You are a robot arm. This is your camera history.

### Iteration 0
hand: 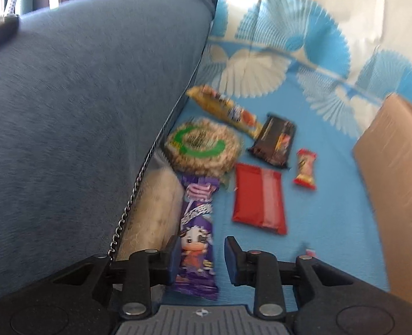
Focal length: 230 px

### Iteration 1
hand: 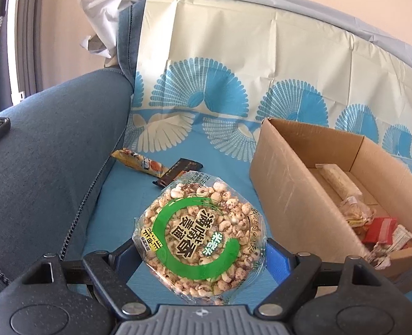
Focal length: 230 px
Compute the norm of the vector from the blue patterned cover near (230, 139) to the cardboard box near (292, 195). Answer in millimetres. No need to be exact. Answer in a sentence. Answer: They're about 333 mm apart.
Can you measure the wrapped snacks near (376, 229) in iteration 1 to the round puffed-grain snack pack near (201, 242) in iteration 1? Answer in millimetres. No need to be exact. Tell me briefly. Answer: Looks like 328 mm.
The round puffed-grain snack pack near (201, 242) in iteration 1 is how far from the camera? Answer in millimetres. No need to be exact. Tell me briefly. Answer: About 122 mm.
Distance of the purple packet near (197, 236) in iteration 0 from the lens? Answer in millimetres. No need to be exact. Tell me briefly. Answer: About 175 mm from the camera.
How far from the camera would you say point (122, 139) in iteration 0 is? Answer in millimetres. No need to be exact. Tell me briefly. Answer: 134 mm.
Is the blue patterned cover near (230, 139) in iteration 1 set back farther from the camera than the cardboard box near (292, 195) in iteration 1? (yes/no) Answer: Yes
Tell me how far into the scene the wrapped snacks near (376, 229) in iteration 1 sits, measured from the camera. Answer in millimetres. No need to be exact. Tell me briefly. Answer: 289 mm or so.
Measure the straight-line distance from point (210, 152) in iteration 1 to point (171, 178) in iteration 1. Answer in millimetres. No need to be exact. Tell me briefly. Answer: Around 160 mm.
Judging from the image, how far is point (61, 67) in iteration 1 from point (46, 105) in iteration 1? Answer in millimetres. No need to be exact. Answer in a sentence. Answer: I'd say 685 mm.
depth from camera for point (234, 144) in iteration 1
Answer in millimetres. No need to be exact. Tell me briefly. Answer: About 594 mm.
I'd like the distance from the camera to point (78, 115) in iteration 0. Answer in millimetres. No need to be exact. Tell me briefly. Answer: Approximately 95 mm.
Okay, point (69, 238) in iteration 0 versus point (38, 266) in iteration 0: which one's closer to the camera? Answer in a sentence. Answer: Point (38, 266) in iteration 0 is closer.
